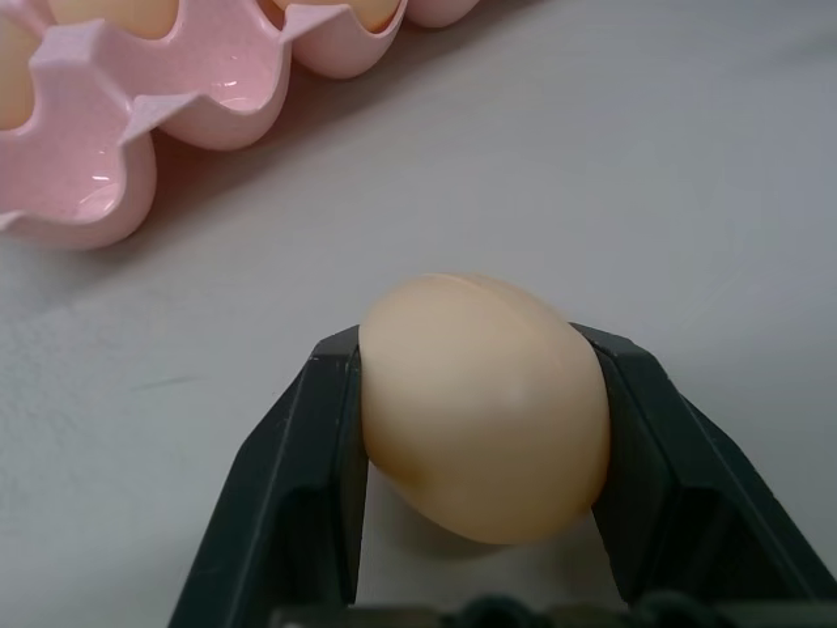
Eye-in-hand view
A grasp on the tan loose egg requires a jaw opening of about 4 cm.
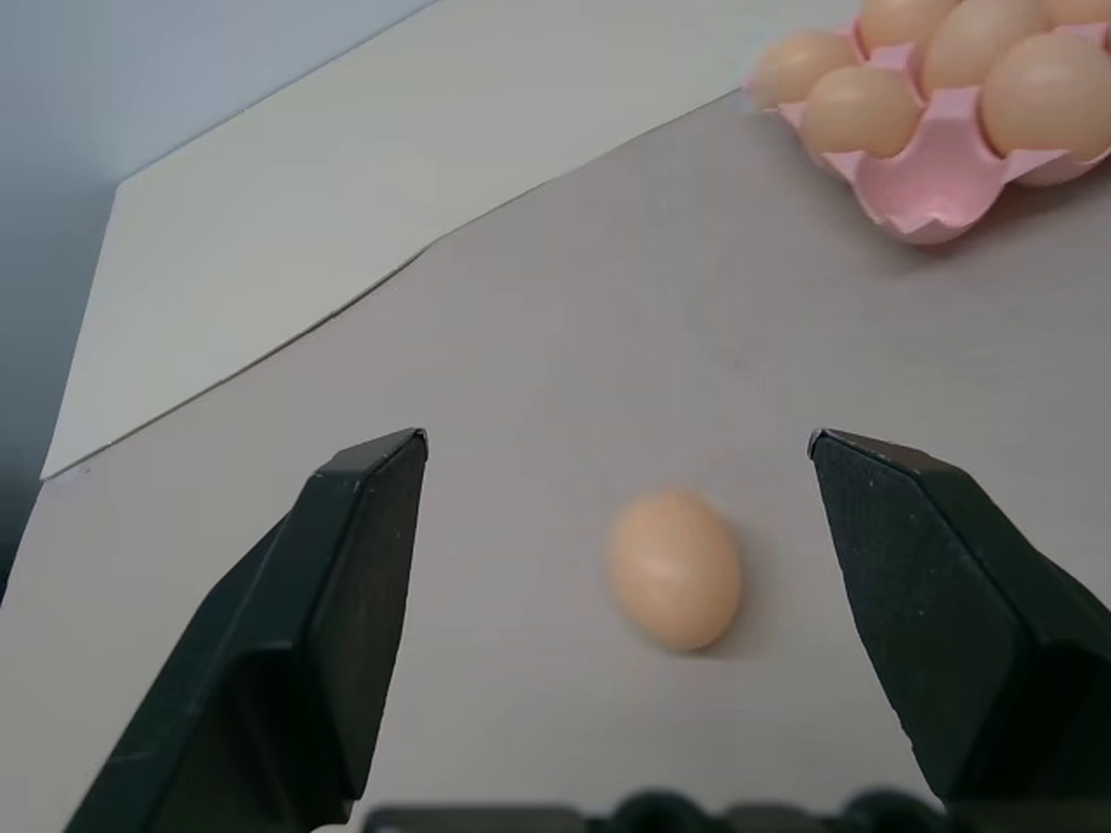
A grasp on the egg requires a jaw opening of about 4 cm.
